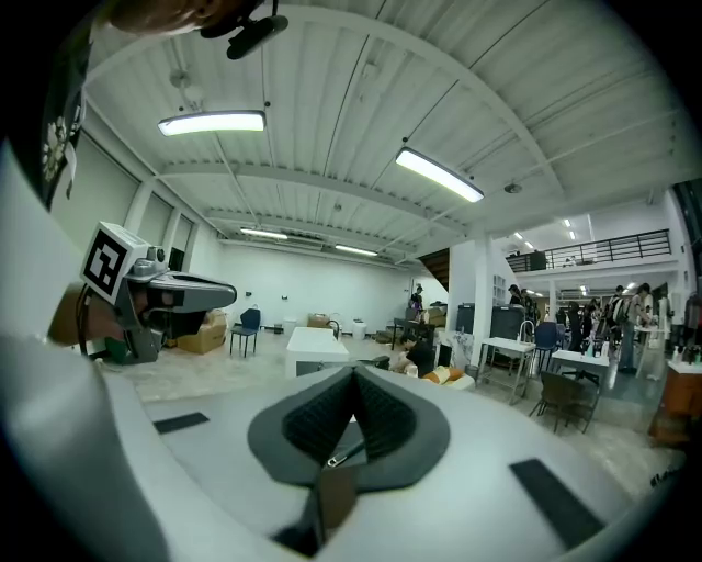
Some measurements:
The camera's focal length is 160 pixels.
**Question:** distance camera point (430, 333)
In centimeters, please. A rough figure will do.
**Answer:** 358

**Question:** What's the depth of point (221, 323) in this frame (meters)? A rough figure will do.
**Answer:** 2.74

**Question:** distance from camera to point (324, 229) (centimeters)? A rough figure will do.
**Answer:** 389

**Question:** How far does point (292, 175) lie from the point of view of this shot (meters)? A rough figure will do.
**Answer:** 2.04

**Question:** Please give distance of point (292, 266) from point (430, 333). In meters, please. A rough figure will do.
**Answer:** 4.37

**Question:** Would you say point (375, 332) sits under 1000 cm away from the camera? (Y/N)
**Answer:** Y

